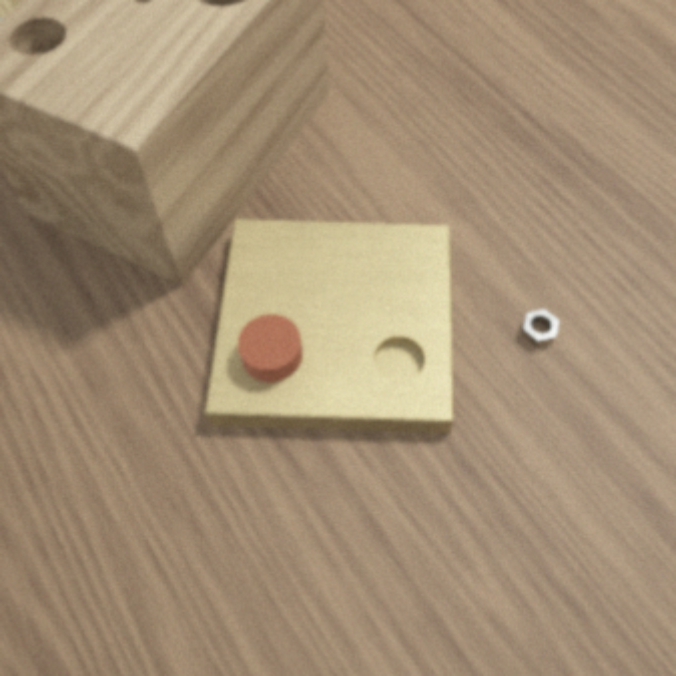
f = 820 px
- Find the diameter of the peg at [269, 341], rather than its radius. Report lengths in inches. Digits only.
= 0.7
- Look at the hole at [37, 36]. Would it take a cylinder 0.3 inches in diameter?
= Yes.
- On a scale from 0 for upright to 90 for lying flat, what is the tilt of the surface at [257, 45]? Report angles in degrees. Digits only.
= 0
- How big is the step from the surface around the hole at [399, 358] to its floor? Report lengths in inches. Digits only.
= 0.2
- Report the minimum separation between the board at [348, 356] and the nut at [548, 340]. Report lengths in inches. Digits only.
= 0.9
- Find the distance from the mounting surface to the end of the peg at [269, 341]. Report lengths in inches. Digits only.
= 0.3
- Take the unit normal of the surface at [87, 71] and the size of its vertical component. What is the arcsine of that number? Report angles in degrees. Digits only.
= 90
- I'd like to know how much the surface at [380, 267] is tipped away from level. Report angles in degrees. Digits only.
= 0
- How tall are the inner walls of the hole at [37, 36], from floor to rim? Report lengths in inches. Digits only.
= 0.4
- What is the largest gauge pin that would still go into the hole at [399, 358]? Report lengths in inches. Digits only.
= 0.6
